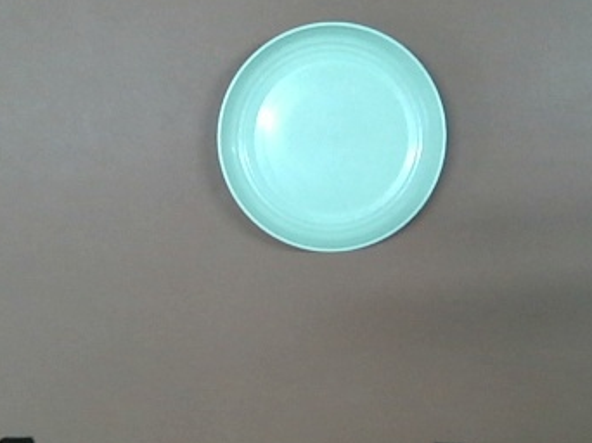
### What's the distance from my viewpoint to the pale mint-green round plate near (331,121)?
Estimated at 60.5 cm.

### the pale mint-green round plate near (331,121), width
Best guess: 19.8 cm.

